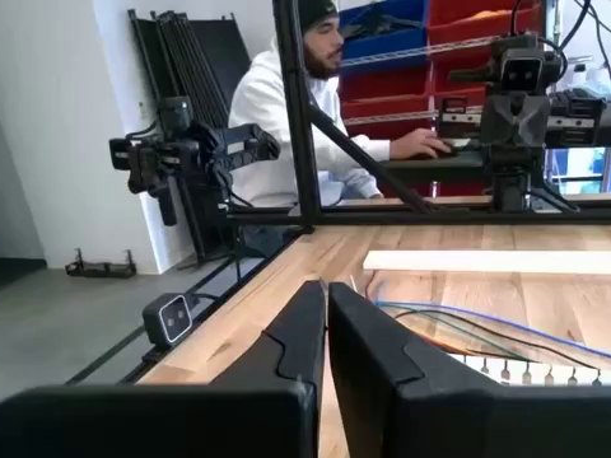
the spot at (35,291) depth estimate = 112.7in
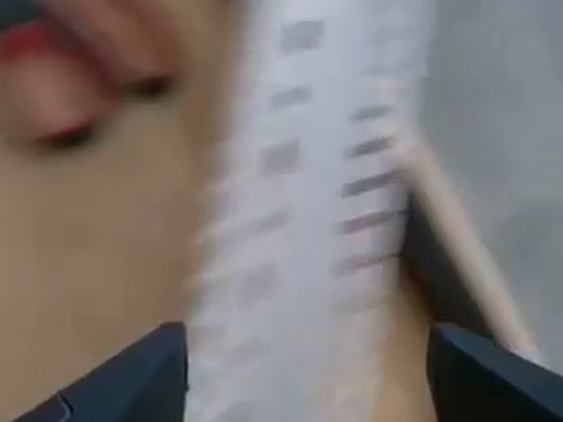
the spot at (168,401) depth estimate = 3.3in
